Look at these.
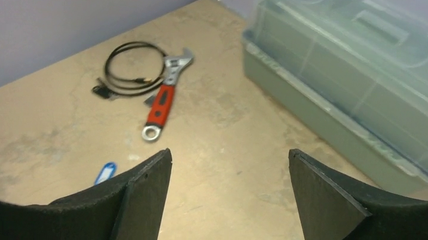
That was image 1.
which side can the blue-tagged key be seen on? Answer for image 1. left
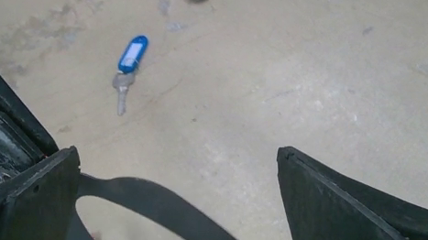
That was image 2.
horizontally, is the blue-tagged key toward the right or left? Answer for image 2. left
